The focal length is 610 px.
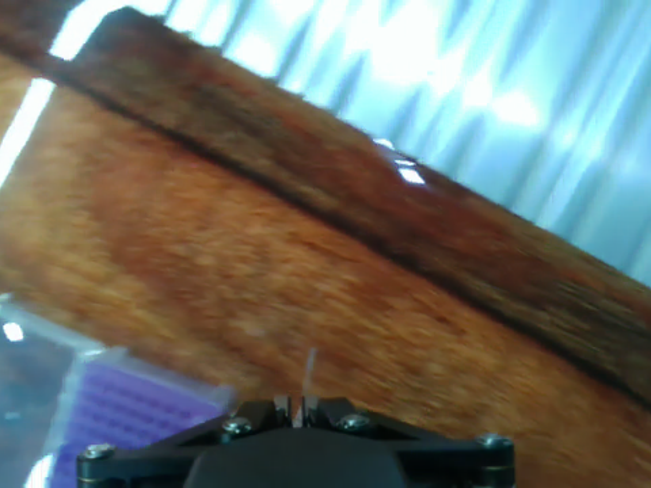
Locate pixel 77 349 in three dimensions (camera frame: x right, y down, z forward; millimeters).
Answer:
(-155, 66, 381)

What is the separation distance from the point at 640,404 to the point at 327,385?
7.32 inches

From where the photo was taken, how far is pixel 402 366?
37.6cm

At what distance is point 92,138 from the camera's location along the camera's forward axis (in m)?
0.38

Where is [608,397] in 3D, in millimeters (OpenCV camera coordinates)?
(168, 91, 373)

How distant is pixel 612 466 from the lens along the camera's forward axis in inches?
14.65

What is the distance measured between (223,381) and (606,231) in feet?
0.82

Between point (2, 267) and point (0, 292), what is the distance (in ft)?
0.05

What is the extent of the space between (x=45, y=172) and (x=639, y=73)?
370 millimetres

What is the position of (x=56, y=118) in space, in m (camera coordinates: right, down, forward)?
(-0.170, -0.079, 0.382)

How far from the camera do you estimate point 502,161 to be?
0.38 meters

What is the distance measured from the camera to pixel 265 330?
0.38 meters

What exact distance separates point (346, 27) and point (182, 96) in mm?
111

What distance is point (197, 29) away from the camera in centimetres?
38.0

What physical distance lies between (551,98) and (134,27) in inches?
10.25

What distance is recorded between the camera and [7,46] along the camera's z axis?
0.38 metres

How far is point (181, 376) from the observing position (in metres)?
0.38

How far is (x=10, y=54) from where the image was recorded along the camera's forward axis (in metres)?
0.38
